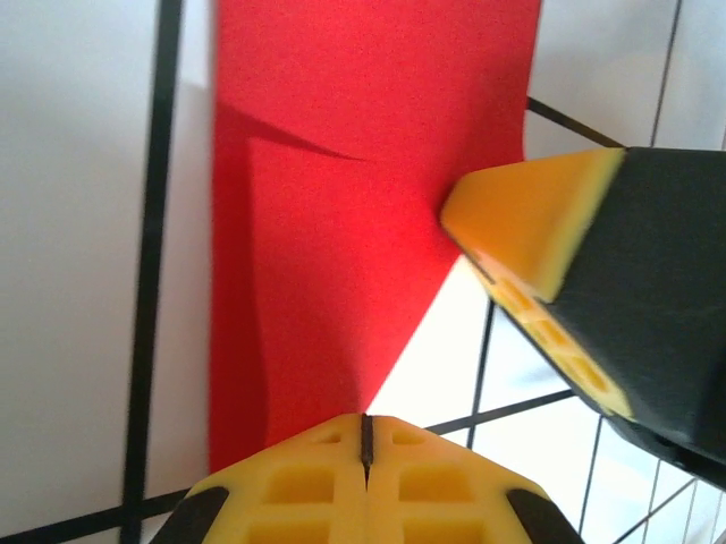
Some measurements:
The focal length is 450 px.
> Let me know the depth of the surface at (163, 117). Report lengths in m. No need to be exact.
0.07m
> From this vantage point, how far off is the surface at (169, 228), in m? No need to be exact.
0.08m
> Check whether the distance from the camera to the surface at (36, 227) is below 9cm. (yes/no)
yes
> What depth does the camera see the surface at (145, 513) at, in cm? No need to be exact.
8cm
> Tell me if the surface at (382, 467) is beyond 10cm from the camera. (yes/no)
no
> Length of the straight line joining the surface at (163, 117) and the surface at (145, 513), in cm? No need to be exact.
7cm
